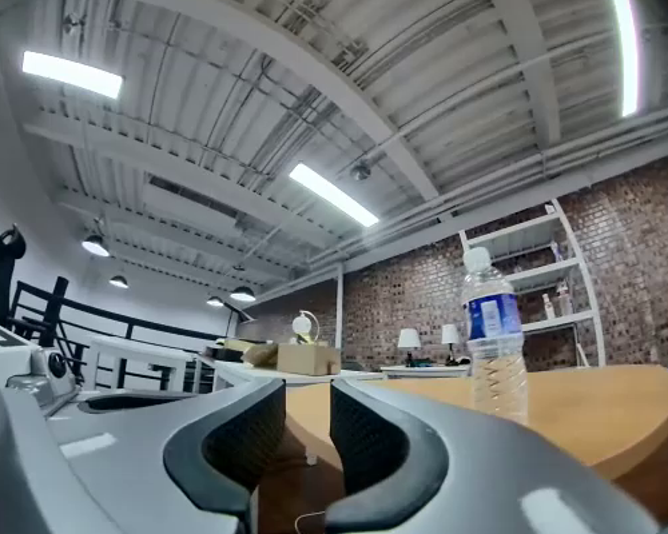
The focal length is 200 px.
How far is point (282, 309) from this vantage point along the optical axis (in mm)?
4872

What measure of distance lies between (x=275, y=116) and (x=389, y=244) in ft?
7.886

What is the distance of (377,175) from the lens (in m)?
2.518

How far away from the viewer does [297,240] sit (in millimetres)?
3871

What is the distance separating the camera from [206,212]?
2.550m

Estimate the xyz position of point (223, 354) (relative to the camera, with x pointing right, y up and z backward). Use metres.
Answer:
(-0.757, -0.608, -1.190)

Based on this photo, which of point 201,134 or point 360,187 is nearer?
point 201,134

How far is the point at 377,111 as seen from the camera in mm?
1554

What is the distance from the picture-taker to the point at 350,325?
330.0 cm

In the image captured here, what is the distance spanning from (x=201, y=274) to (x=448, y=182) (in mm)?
6057

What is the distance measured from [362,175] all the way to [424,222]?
129.6 centimetres

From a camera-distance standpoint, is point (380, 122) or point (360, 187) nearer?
point (380, 122)

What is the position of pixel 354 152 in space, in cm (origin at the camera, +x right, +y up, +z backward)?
(26.3, 132.7, -221.2)

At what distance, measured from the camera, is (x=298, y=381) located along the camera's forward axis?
68.9cm

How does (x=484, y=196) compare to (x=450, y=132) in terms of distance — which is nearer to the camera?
(x=450, y=132)

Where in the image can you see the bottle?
(492, 337)

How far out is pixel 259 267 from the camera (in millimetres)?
4523

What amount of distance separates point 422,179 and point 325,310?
2.739 m
